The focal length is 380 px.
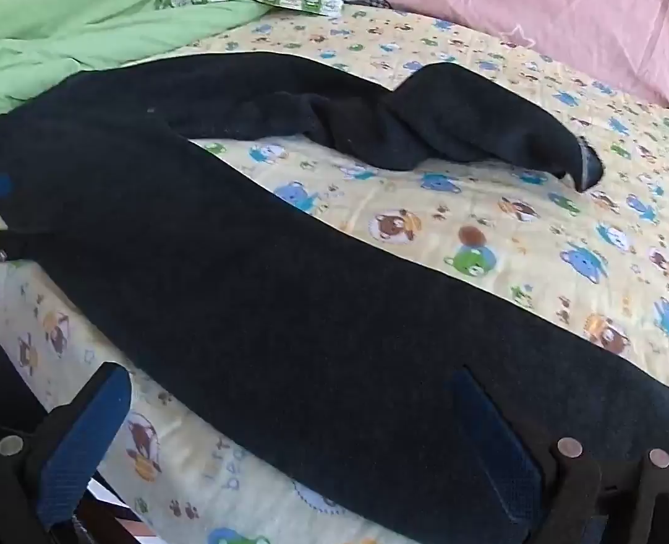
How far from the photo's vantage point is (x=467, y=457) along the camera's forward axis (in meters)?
0.119

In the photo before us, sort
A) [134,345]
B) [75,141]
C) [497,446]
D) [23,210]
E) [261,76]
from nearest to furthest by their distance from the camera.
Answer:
[497,446] < [134,345] < [23,210] < [75,141] < [261,76]

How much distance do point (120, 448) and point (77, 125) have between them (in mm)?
313

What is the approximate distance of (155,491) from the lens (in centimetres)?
13.2

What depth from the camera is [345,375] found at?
14.9 centimetres

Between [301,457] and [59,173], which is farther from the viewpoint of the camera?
[59,173]

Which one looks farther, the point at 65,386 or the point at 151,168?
the point at 151,168

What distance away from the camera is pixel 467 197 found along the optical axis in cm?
24.6

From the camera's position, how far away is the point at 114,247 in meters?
0.208

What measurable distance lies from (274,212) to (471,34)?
49.7 centimetres

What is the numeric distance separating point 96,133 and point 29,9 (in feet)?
1.625

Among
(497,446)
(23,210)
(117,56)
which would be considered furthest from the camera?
(117,56)

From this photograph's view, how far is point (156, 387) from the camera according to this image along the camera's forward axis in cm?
15.4

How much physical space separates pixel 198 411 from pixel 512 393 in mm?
128

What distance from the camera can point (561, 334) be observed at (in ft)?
0.496

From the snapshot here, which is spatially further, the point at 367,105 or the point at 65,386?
the point at 367,105

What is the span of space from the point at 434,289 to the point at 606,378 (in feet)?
0.310

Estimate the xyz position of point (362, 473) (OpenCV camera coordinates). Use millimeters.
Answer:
(11, 71, 122)

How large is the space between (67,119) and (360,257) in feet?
1.108

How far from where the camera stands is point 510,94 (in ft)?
0.734

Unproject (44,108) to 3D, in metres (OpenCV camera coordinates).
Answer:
(-0.326, -0.186, 0.312)

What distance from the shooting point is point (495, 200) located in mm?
241

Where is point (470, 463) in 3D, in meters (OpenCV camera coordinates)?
(0.050, 0.068, 0.118)
